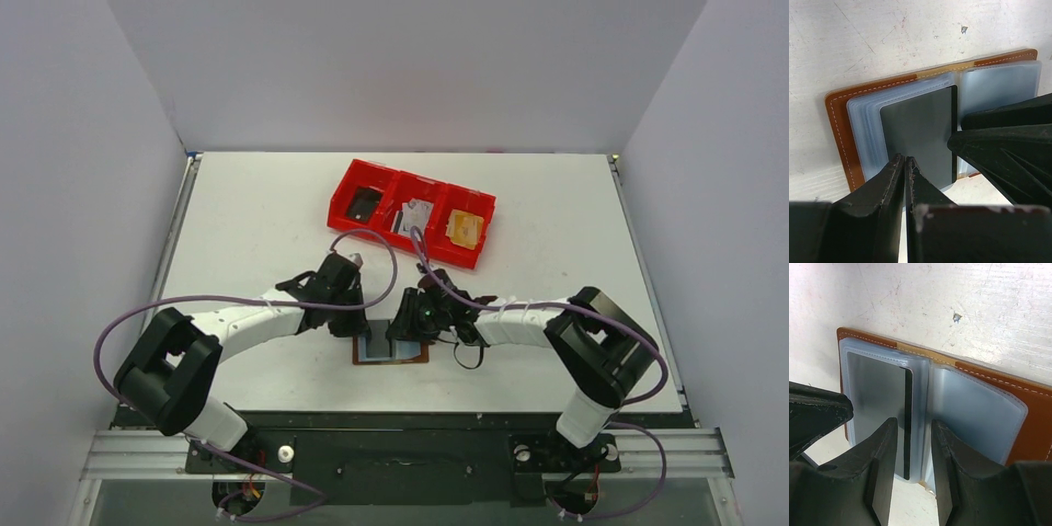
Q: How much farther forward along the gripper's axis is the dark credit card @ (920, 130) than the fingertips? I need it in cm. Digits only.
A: 2.1
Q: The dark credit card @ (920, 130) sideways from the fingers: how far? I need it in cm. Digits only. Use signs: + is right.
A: 1.0
